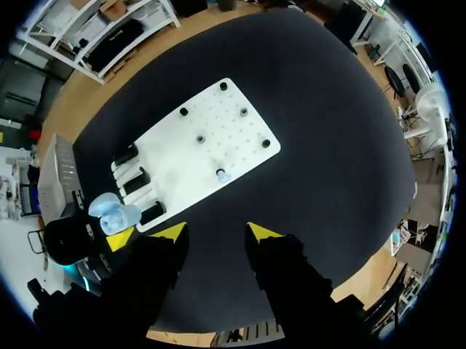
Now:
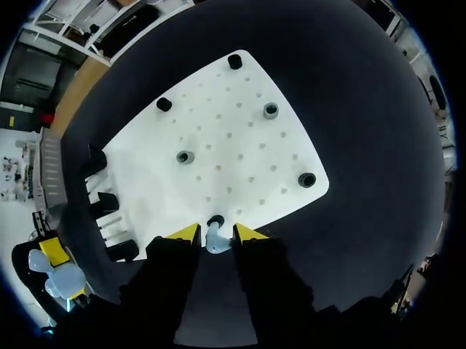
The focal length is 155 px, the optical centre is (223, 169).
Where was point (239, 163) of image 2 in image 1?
[229, 140]
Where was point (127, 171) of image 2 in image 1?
[157, 154]
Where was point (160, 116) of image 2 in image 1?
[181, 118]
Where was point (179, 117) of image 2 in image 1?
[193, 118]
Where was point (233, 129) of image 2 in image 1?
[225, 123]
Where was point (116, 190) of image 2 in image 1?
[147, 169]
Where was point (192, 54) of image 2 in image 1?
[195, 80]
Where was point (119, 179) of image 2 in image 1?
[150, 161]
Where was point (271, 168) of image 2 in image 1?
[247, 141]
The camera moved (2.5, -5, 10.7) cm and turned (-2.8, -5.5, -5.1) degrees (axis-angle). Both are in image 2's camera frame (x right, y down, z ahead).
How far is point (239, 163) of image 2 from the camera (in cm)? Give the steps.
Match in image 1: (229, 140)
Lens distortion: small
Corrected for the turn = (229, 140) rotated by (2.8, 5.5, 5.1) degrees = (247, 133)
Shift in y = 133 − 163 = -30 px
Pixels from centre = 133 − 169 = -36 px
Depth = (focal length × move down − pixels from centre × move ahead) / shift = (155 × (-5) − (-36) × 10.7) / (-30) = (-775 − (-385.2)) / (-30) = -389.8 / (-30) = 13.0 cm
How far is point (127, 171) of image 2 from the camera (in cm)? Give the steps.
Match in image 1: (157, 154)
Lens distortion: too large to triangulate
Depth ≈ 15.3 cm
